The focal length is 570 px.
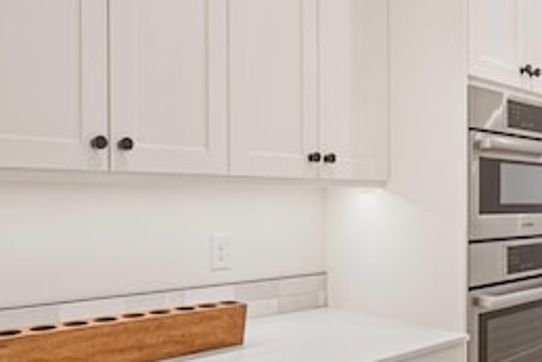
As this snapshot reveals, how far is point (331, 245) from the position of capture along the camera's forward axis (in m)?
2.16

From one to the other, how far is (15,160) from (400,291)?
128cm

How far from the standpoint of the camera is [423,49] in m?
1.87

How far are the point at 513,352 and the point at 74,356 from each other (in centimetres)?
145

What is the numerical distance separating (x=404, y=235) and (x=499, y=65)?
0.65 meters

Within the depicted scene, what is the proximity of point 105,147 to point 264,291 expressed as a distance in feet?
2.88

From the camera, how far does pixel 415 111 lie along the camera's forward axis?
1886 mm

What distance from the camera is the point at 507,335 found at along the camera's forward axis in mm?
1928

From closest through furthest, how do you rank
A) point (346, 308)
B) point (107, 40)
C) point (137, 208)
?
point (107, 40) → point (137, 208) → point (346, 308)

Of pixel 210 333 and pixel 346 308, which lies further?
pixel 346 308

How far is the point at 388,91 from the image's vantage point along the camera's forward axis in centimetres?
196

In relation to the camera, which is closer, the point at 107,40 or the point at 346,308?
the point at 107,40

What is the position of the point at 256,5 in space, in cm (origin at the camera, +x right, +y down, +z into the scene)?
(-4, -51, 166)

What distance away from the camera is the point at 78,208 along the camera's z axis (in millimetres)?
1649

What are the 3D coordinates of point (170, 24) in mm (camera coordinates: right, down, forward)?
(-258, -405, 1489)

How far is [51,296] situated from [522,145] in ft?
5.20

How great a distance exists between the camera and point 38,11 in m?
1.30

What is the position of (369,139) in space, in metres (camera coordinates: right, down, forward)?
(0.33, -0.14, 1.93)

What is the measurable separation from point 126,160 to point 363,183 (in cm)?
85

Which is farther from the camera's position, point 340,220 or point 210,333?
point 340,220

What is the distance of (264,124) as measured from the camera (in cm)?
167

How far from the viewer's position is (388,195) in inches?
77.6

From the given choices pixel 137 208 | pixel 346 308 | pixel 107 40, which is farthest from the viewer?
pixel 346 308
